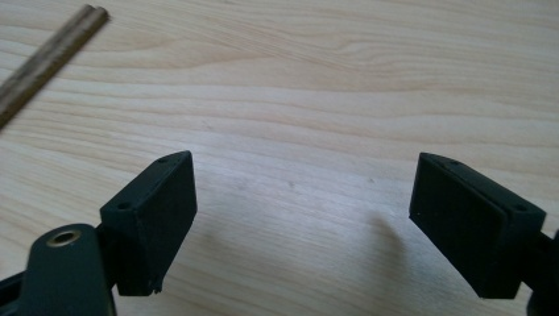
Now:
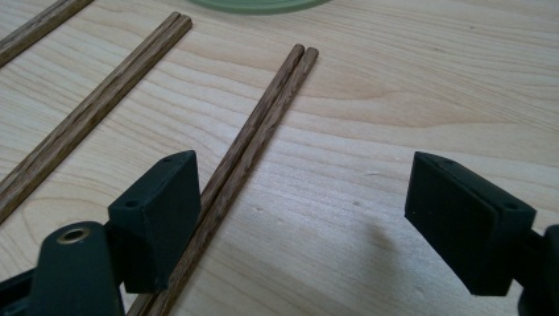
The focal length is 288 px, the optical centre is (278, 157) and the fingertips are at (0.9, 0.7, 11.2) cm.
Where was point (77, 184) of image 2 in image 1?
out of view
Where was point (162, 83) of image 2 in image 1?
out of view
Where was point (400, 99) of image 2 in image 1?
[177, 46]
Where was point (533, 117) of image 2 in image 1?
[290, 51]
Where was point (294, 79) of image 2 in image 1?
[71, 35]
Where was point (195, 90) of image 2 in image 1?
out of view
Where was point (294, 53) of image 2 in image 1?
[80, 13]
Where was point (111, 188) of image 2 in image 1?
out of view
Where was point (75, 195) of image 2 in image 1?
out of view
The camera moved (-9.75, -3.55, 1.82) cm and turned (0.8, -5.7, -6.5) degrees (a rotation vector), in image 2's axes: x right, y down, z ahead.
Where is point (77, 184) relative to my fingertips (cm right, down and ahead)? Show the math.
Same point in image 1: out of view, so can't triangulate
Depth ≈ 12.7 cm
Right of the camera = (x - centre x) * depth / focal length = (77 - 278) * 12.7 / 288 = -8.9 cm
Down from the camera = (y - centre y) * depth / focal length = (184 - 157) * 12.7 / 288 = 1.2 cm
Offset = (right, down, depth) - fingertips = (-8.9, 1.2, 12.7) - (0.9, 0.7, 11.2) = (-9.8, 0.5, 1.5) cm
Between the fingers? no
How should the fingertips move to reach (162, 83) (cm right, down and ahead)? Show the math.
Same point in image 1: out of view, so can't triangulate
Depth ≈ 15.9 cm
Right of the camera = (x - centre x) * depth / focal length = (162 - 278) * 15.9 / 288 = -6.4 cm
Down from the camera = (y - centre y) * depth / focal length = (83 - 157) * 15.9 / 288 = -4.1 cm
Offset = (right, down, depth) - fingertips = (-6.4, -4.1, 15.9) - (0.9, 0.7, 11.2) = (-7.3, -4.8, 4.7) cm
Between the fingers? no
